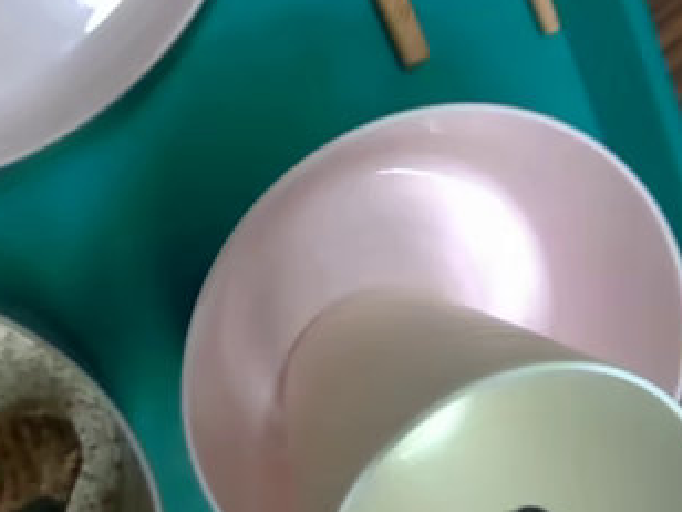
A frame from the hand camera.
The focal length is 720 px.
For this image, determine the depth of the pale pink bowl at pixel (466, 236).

19.7 cm

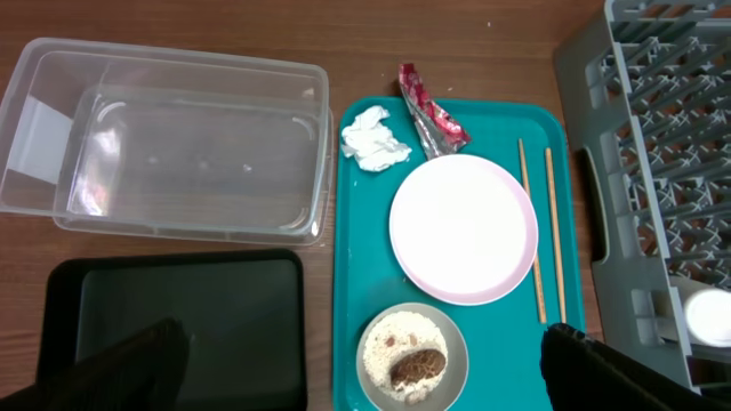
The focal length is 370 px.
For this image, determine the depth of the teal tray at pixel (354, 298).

44.7 cm

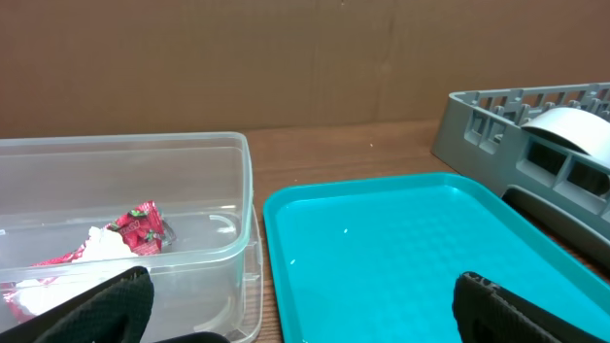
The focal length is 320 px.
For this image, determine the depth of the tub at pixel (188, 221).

36.5 cm

